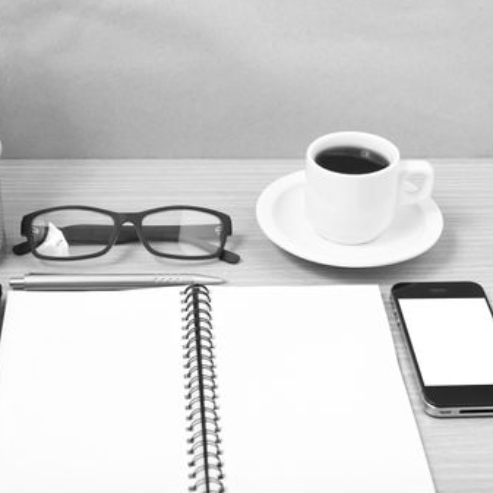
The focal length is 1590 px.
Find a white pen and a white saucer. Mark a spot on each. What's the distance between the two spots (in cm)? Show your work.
White pen: at (107, 281), depth ≈ 98.9 cm
White saucer: at (326, 252), depth ≈ 101.3 cm
Difference across the image ≈ 14.0 cm
Depth difference = 101.3 − 98.9 = 2.4 cm
Total distance = √(difference across the image² + depth difference²) = √(14.0² + 2.4²) = 14.2 cm
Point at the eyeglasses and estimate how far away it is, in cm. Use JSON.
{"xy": [113, 228], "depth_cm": 104.4}
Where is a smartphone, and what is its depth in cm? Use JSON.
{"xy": [458, 350], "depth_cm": 94.0}
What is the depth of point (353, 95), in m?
1.098
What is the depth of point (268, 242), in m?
1.046
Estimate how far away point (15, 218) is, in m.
1.069
